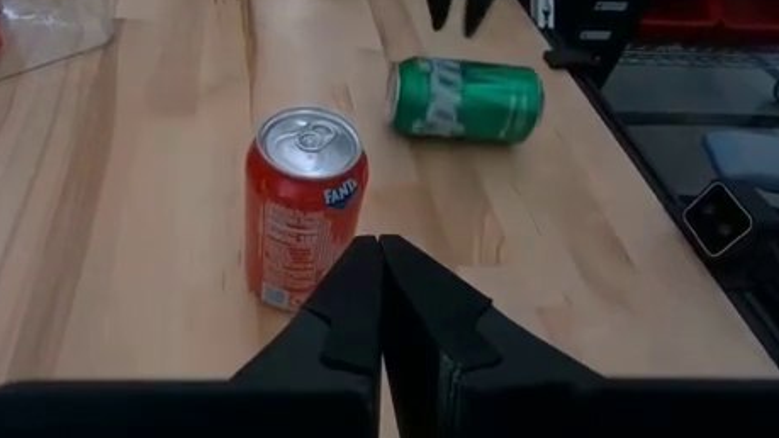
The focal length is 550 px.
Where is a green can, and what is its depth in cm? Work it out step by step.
Location: (470, 101)
Edges: (389, 93), (541, 105)
Span in the image = sqrt((541 - 389)**2 + (105 - 93)**2) = 152 px
Real span ~ 12.3 cm
Distance from the camera = focal length * real span / span in the image = 550 * 12.3 / 152 = 44.5 cm
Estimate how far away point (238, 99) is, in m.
0.497
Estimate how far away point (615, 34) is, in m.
0.782
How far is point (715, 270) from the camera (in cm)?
40.3
